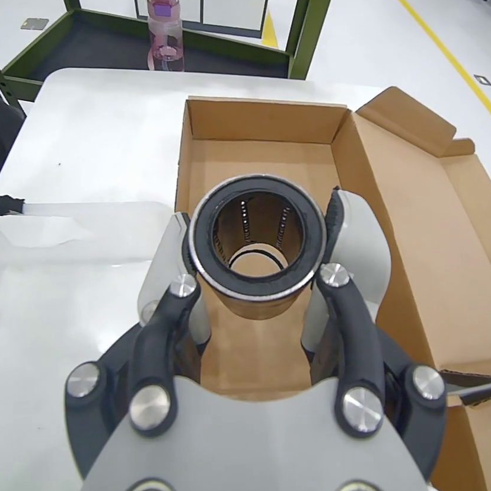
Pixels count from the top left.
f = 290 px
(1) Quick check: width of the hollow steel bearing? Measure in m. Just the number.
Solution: 0.052
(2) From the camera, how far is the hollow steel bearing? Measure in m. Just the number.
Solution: 0.101
